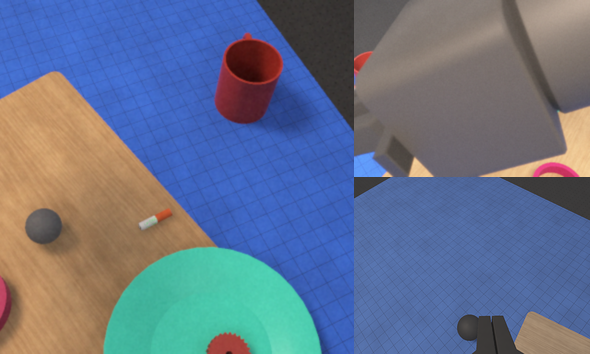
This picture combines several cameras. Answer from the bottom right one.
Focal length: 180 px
Prompt: Tell me: the spot at pixel (x=396, y=212) or the ball located at (x=468, y=327), which is nearer the camera?
A) the ball located at (x=468, y=327)
B) the spot at pixel (x=396, y=212)
Response: A

Prompt: quick q: the spot at pixel (x=547, y=178) farther from cam than the spot at pixel (x=561, y=299)?
A) No
B) Yes
Response: B

Prompt: Relative to the camera, is the spot at pixel (x=493, y=219) farther off than the spot at pixel (x=359, y=306)?
A) Yes
B) No
Response: A

